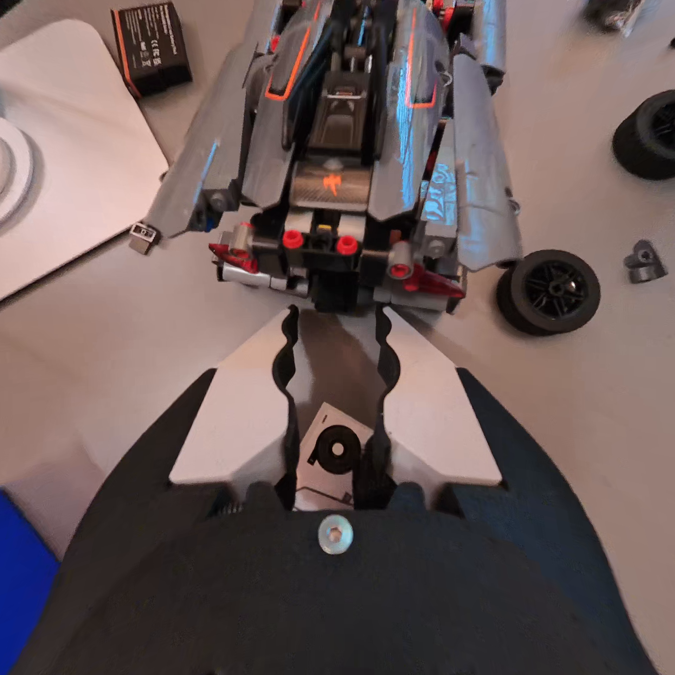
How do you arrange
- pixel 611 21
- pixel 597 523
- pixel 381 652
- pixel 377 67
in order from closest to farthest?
1. pixel 381 652
2. pixel 377 67
3. pixel 597 523
4. pixel 611 21

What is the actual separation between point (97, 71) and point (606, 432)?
0.373 meters

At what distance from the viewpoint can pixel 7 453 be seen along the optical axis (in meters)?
0.160

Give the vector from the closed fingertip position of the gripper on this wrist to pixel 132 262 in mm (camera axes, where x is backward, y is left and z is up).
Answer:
(-20, 125, 30)

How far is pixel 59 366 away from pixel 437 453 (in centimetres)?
21.1

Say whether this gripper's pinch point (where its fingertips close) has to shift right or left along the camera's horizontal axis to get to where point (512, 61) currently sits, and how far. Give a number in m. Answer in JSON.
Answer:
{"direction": "right", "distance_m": 0.107}

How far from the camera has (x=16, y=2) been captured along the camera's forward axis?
0.210 metres

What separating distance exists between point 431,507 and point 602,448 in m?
0.132

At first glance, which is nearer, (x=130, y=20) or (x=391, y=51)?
(x=391, y=51)

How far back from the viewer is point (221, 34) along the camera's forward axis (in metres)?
0.191

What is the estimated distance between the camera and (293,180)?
0.084 m

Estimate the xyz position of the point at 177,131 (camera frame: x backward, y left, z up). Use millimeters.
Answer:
(-183, 104, 133)

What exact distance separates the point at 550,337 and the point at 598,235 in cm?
6.4

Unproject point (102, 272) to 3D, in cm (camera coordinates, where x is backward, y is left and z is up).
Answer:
(-17.2, 14.3, 3.9)

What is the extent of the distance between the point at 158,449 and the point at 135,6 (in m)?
0.306

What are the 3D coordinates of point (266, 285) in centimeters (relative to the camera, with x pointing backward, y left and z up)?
(-13.3, 3.3, 2.5)

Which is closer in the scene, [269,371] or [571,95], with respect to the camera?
[269,371]

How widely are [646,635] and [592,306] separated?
0.495ft

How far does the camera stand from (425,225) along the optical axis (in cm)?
7.5

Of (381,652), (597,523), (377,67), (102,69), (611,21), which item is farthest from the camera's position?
(102,69)

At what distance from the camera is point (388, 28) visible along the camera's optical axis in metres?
0.102

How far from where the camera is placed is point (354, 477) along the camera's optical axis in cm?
14.5

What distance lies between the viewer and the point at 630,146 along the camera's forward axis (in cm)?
15.2

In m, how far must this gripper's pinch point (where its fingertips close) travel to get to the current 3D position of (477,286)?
0.078

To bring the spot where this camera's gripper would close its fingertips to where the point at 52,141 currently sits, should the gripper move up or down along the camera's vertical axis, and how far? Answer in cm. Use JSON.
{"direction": "up", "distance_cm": 11.1}

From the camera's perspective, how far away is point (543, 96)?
0.169 metres

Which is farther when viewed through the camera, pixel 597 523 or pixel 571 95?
pixel 571 95
